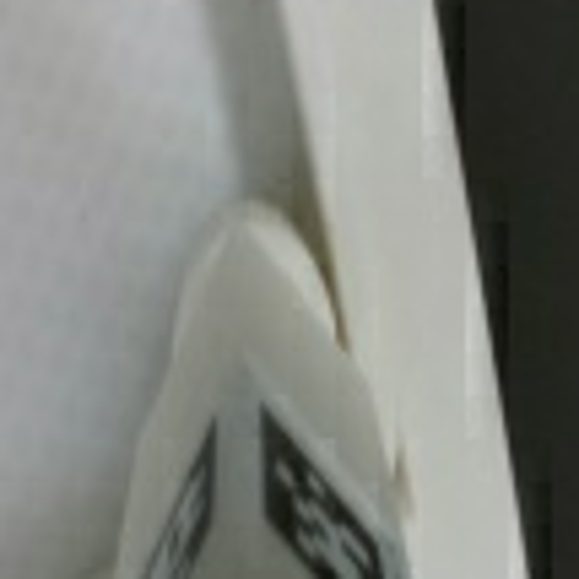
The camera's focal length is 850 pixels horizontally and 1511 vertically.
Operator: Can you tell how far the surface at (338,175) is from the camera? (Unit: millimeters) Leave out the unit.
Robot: 168
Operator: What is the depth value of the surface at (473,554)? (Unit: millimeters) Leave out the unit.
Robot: 178
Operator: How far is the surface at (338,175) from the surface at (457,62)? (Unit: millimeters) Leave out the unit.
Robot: 42
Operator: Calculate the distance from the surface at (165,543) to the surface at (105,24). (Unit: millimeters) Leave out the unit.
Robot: 98
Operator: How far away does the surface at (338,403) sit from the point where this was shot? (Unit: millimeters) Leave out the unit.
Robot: 136
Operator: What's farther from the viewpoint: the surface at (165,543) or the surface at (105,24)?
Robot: surface at (105,24)
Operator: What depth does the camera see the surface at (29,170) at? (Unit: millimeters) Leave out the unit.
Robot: 189
